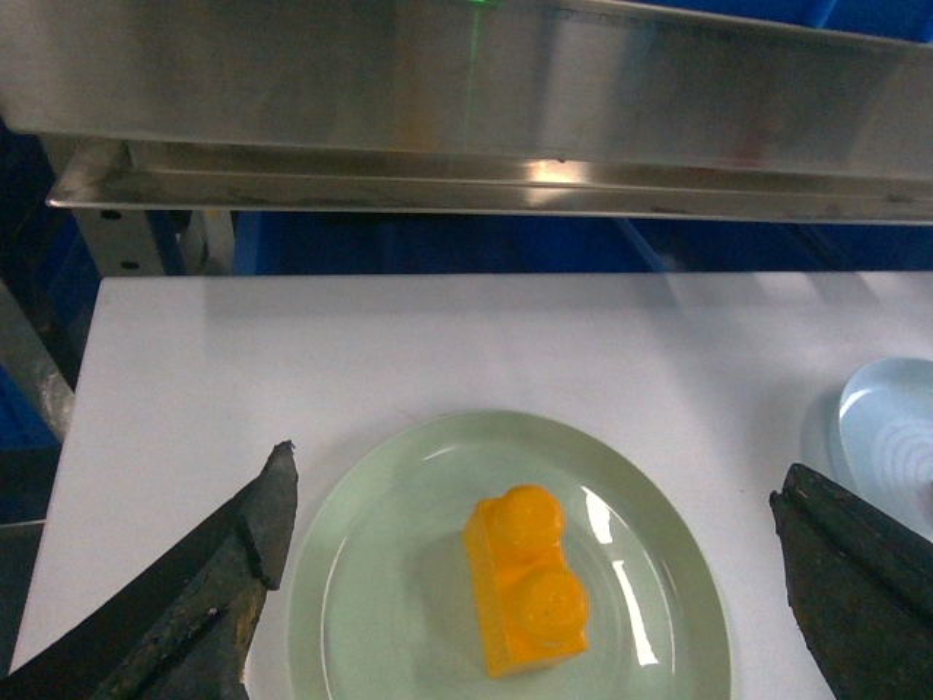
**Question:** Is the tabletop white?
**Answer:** Yes, the tabletop is white.

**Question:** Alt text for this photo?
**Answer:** Orange toy block on a pale green plate

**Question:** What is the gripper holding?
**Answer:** Nothing

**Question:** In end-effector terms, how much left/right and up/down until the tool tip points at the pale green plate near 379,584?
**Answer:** 5.0 cm left; 13.4 cm down

